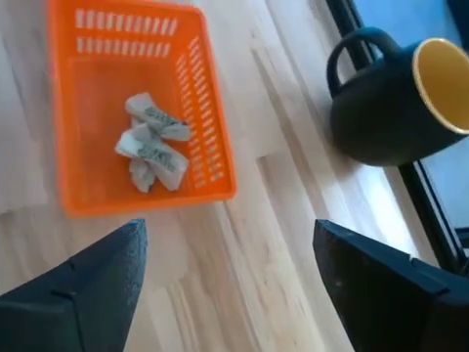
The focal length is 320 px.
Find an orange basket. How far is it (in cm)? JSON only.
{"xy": [131, 45], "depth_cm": 26.3}
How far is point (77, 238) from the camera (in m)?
0.227
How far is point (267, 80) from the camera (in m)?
0.330
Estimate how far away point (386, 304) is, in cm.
7.0
